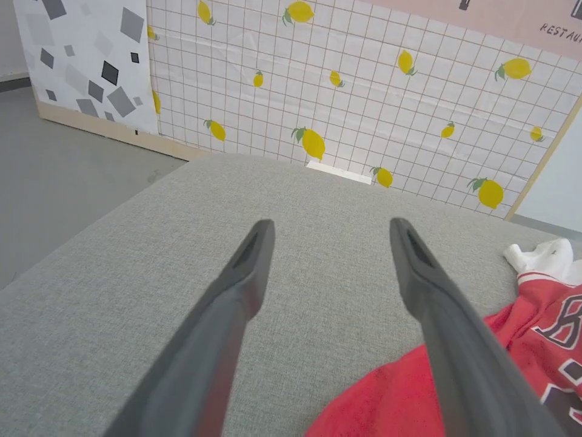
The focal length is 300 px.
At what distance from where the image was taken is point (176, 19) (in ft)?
2.835

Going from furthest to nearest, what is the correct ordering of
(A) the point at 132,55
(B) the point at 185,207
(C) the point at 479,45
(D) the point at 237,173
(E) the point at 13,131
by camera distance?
1. (E) the point at 13,131
2. (A) the point at 132,55
3. (C) the point at 479,45
4. (D) the point at 237,173
5. (B) the point at 185,207

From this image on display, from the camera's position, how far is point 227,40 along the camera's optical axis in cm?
85.6

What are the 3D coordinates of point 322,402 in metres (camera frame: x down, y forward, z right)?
(0.121, 0.196, 0.021)

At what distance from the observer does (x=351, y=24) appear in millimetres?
740

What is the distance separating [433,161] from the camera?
0.868 meters

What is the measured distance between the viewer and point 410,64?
2.459 feet

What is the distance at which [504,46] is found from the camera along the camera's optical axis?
2.171 ft

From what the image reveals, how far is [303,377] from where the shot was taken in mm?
207

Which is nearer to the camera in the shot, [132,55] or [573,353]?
[573,353]

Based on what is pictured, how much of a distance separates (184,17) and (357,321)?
0.979 meters

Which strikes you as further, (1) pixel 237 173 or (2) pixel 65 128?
(2) pixel 65 128

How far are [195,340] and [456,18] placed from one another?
903mm

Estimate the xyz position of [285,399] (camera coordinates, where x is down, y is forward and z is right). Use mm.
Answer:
(118, 196, -3)

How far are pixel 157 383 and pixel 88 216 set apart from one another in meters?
0.949

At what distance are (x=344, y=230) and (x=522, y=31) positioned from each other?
750mm

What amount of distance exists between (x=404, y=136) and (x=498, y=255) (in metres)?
0.603

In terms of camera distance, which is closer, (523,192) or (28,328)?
(28,328)

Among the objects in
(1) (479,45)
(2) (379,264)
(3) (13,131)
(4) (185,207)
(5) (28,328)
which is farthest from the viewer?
(3) (13,131)

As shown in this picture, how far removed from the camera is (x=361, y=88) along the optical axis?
81.9cm

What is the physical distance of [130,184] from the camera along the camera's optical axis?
0.989m

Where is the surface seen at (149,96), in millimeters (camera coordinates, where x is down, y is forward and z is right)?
(-420, 1031, -482)

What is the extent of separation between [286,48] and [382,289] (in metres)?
0.784
